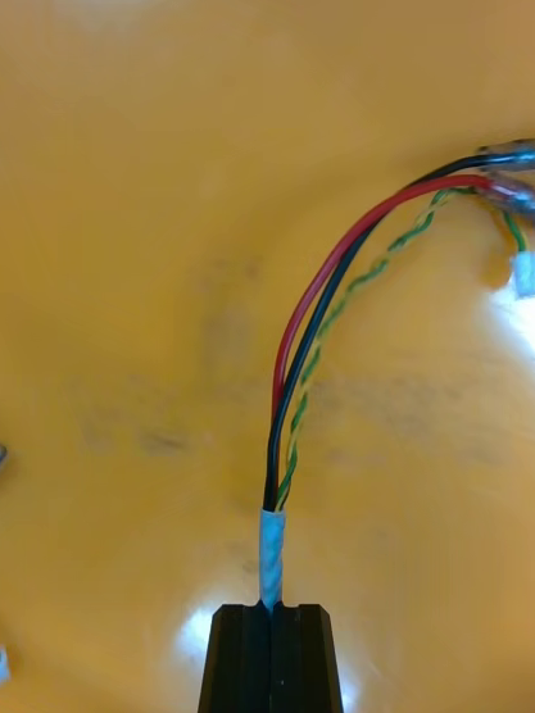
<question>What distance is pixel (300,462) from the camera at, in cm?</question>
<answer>11.5 cm.</answer>
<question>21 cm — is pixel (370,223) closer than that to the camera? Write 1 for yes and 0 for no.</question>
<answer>1</answer>
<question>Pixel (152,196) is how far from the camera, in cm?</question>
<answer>9.9 cm.</answer>
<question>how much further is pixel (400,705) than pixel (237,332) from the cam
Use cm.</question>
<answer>2.9 cm.</answer>
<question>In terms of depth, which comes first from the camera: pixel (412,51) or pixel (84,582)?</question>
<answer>Pixel (412,51).</answer>
